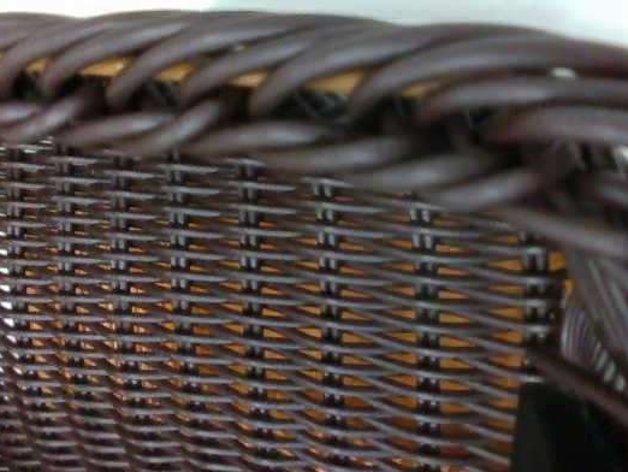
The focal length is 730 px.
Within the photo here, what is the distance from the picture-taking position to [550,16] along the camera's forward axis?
0.964ft

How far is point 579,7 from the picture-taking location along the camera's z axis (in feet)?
0.942

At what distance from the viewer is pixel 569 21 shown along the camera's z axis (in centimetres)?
29.1

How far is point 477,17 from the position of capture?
0.311 m

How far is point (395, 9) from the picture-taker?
0.329 metres
